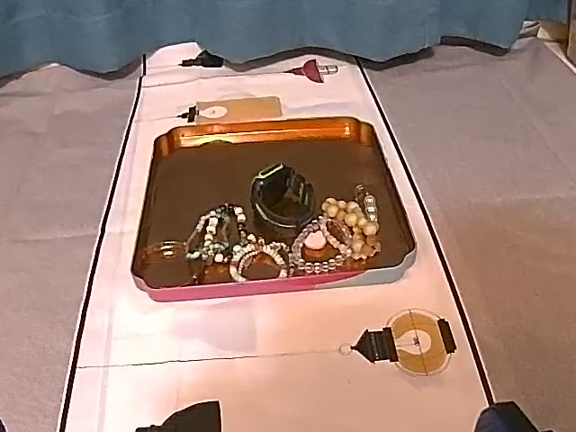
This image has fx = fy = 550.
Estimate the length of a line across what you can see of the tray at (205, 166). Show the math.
Physical span ≈ 26.2 cm
Opposite edges: (140, 216), (398, 194)
Span in the image = sqrt((398 - 140)^2 + (216 - 194)^2) = 259 px
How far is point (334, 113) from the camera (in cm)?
67.3
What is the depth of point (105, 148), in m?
0.669
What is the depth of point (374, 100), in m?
0.691
